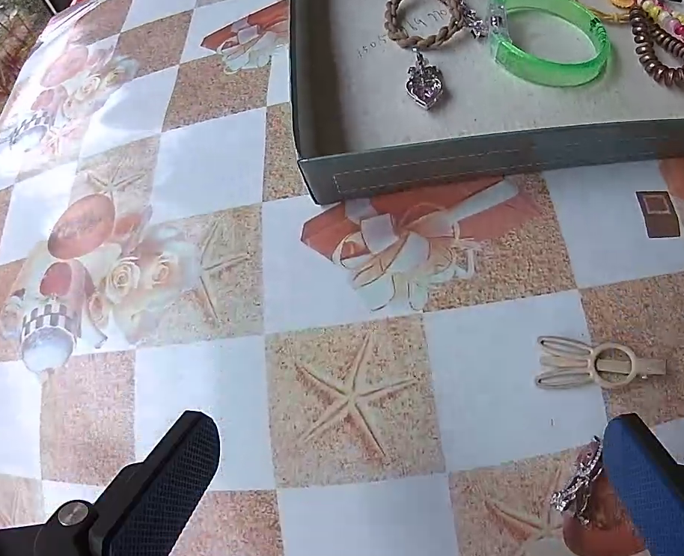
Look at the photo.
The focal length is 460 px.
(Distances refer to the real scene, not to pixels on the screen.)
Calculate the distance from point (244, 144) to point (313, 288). approximately 9.1 centimeters
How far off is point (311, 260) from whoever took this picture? approximately 20.0 centimeters
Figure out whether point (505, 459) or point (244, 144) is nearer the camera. point (505, 459)
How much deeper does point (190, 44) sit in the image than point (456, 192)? approximately 7.9 centimeters
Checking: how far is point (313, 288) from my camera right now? approximately 19.5 centimeters
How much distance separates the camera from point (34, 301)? approximately 22.2 centimeters
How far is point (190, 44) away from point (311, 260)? approximately 19.6 centimeters
